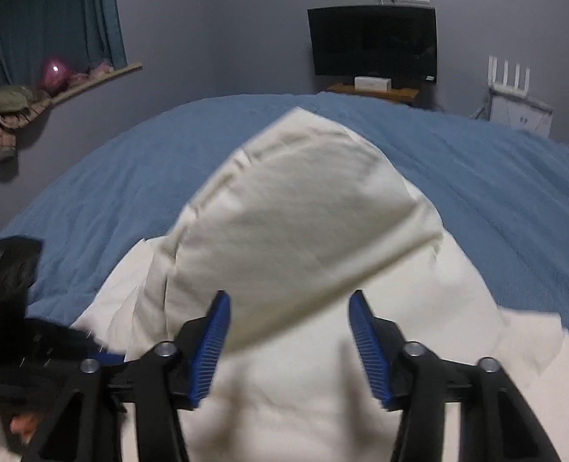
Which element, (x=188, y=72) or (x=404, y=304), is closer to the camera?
(x=404, y=304)

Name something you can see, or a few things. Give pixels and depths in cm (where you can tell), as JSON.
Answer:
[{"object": "blue bedspread", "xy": [533, 208]}, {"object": "hood", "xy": [301, 217]}, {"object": "dark screen", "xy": [374, 40], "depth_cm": 110.2}, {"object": "jacket", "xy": [293, 405], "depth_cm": 13.9}]

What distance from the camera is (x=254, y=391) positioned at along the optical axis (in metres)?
0.146

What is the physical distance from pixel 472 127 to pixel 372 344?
2.272 ft

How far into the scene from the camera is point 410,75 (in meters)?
1.130

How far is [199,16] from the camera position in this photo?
5.061 ft

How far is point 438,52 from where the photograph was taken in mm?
993

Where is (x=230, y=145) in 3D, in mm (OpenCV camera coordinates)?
(-120, -189, 565)

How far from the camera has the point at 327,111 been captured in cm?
65.1

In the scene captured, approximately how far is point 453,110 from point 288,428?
1.579 metres

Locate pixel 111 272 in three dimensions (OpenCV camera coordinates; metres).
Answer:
(-0.216, 0.052, 0.284)

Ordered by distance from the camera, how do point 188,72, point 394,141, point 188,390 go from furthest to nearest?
point 188,72
point 394,141
point 188,390

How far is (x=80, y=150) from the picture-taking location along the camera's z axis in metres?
1.280

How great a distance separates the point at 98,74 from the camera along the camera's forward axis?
1288 mm

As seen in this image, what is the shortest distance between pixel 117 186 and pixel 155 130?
1.168 ft

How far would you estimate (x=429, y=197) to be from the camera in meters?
0.334

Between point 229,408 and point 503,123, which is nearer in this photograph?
point 229,408

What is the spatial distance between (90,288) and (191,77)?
1999 millimetres
